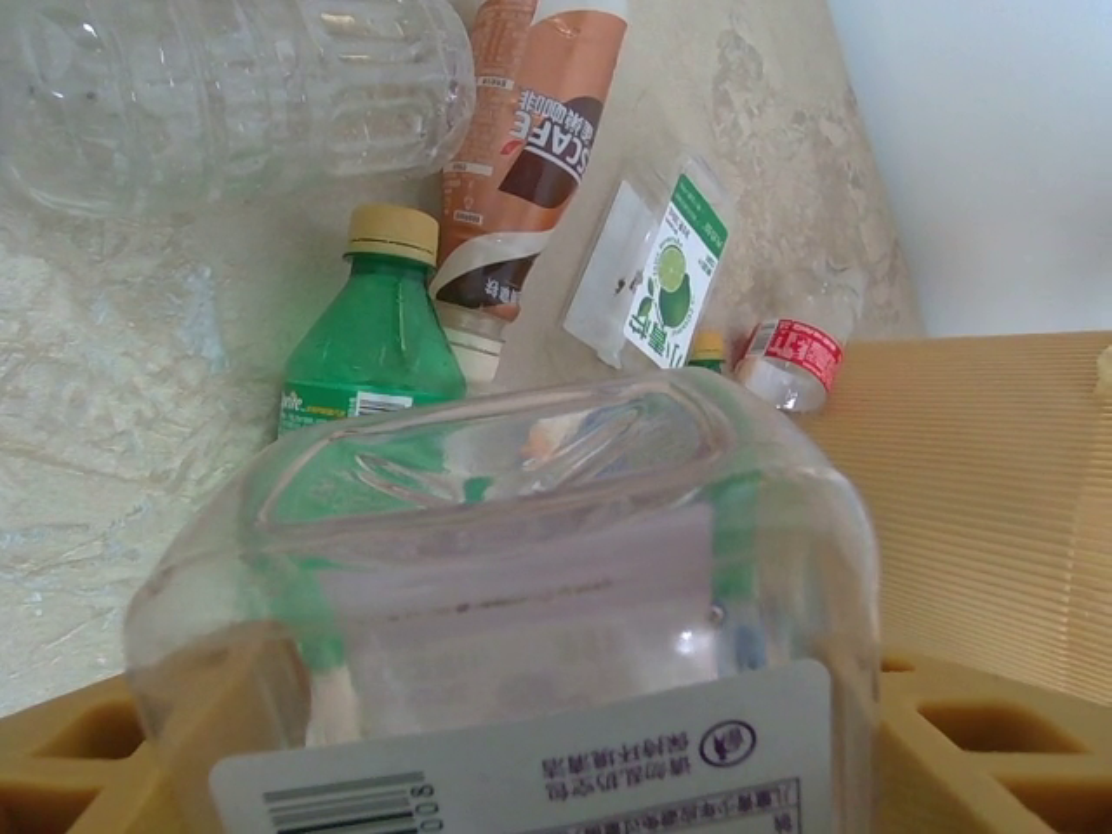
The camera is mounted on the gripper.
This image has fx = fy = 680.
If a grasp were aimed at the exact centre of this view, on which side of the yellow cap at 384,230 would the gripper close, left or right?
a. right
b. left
a
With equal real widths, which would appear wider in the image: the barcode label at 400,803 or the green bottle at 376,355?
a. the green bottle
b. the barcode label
b
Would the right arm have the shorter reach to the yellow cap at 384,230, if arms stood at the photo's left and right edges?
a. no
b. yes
a
